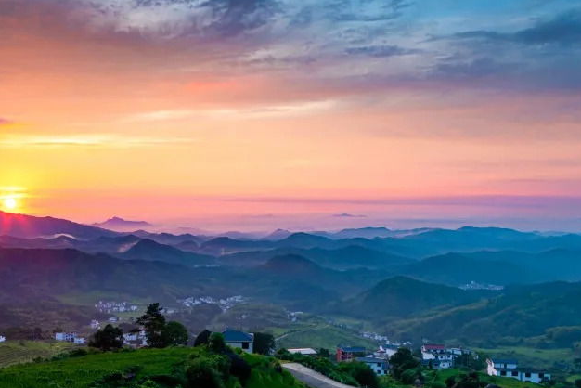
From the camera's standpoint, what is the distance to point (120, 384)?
24.3m

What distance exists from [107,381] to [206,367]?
529 cm

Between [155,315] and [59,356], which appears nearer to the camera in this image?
[59,356]

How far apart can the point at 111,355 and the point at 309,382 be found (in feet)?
47.1

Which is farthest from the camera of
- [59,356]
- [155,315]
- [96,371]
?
[155,315]

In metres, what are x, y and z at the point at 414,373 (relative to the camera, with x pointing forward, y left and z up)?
(68.01, -15.12, -22.50)

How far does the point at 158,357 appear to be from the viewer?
31.1 metres

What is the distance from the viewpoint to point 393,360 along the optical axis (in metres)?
79.4

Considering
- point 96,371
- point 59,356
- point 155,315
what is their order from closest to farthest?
point 96,371
point 59,356
point 155,315

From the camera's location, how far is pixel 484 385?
5369 cm

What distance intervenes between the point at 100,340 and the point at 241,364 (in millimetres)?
20683

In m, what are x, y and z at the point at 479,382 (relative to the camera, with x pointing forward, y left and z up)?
(53.69, -18.03, -18.47)

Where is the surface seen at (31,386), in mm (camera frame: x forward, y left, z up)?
(21263, 10817, -8109)

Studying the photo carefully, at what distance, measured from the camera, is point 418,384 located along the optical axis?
58170mm

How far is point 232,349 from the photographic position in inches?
1455

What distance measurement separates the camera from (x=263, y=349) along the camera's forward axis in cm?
6604

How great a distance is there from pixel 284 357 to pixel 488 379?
25312mm

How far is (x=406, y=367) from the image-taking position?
3026 inches

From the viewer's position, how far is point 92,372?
25.6 m

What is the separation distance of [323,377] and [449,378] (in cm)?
2288

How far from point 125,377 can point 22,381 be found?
492 centimetres

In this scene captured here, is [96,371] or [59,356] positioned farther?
[59,356]
